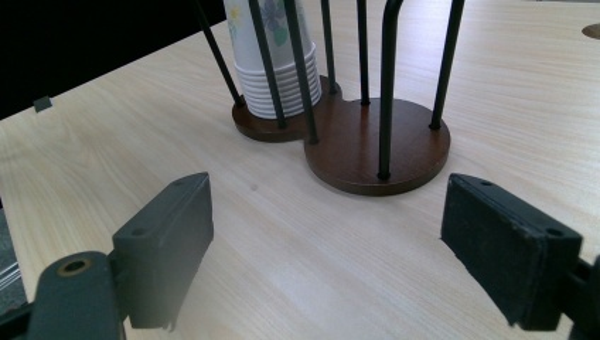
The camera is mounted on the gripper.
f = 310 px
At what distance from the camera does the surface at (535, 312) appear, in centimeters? From where the picture was taken, the surface at (535, 312) is about 6.4 centimeters away.
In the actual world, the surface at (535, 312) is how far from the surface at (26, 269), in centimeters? Between the surface at (535, 312) and the surface at (26, 269), the distance is 28.0 centimeters.
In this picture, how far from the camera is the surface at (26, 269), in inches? The z-distance from the camera to the surface at (26, 269) is 8.2 inches.
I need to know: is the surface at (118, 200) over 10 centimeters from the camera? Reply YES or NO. YES
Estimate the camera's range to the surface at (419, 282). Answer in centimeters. The distance from the camera to the surface at (419, 282) is 15.6 centimeters.
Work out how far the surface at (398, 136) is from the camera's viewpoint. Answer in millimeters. The surface at (398, 136) lies at roughly 227 millimeters from the camera.
